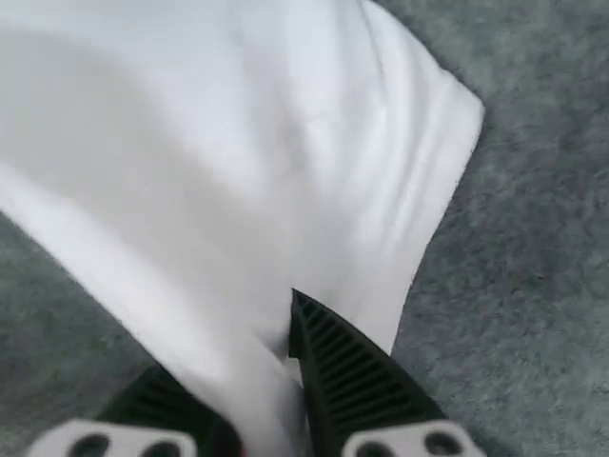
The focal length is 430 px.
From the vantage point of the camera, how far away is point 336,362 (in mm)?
100

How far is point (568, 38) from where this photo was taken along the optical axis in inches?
6.65

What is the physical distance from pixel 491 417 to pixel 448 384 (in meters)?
0.039

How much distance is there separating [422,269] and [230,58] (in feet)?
0.407

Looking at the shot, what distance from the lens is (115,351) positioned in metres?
0.209

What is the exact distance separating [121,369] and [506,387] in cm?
20.4

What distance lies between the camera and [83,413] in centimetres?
22.3

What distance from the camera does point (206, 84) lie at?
154 millimetres

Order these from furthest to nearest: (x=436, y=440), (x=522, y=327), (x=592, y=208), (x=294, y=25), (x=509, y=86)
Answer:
(x=522, y=327) > (x=592, y=208) > (x=509, y=86) > (x=294, y=25) > (x=436, y=440)

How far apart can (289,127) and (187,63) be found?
0.137 feet

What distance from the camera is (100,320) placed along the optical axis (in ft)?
0.661

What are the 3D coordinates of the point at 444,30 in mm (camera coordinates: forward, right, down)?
(164, 50, -76)

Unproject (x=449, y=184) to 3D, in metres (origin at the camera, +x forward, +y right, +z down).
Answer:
(0.178, 0.057, -0.019)

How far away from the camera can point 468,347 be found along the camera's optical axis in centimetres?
22.4

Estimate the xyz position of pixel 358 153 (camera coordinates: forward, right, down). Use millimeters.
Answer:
(168, 18, -29)

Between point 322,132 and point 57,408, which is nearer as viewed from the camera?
point 322,132

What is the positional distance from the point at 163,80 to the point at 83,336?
129mm

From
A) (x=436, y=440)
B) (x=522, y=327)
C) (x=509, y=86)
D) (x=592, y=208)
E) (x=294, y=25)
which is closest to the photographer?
(x=436, y=440)

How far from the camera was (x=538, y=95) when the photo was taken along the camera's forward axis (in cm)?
17.6

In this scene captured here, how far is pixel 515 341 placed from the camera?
0.225 meters

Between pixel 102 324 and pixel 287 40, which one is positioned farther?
pixel 102 324

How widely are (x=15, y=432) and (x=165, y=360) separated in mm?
193

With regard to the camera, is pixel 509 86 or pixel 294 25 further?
pixel 509 86
